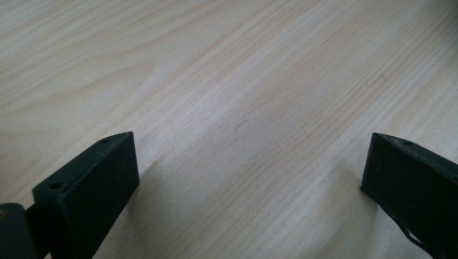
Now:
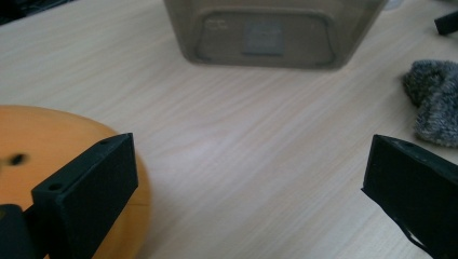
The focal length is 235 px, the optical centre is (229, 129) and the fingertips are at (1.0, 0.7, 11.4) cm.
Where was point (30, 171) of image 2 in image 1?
out of view
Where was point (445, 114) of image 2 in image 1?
out of view
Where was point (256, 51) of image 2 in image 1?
out of view
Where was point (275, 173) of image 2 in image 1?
[239, 131]
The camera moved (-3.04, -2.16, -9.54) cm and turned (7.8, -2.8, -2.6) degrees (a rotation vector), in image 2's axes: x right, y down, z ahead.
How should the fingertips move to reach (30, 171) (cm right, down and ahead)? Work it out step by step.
In image 1: out of view, so can't triangulate
Estimated depth ≈ 9.4 cm
Right of the camera = (x − centre x) × depth / focal length = (30 − 229) × 9.4 / 235 = -8.0 cm
Down from the camera = (y − centre y) × depth / focal length = (171 − 129) × 9.4 / 235 = 1.7 cm
From the fingertips = (right, down, depth) − fingertips = (-8.0, 1.7, 9.4) − (1.0, 0.7, 11.4) = (-9.0, 1.0, -2.0) cm
Would the fingertips close on that exact spot? no
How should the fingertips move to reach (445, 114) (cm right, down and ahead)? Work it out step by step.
In image 1: out of view, so can't triangulate
Estimated depth ≈ 19.3 cm
Right of the camera ≈ 18.0 cm
Down from the camera ≈ -1.2 cm
From the fingertips = (right, down, depth) − fingertips = (18.0, -1.2, 19.3) − (1.0, 0.7, 11.4) = (17.0, -1.9, 7.9) cm
Would the fingertips close on that exact spot? no
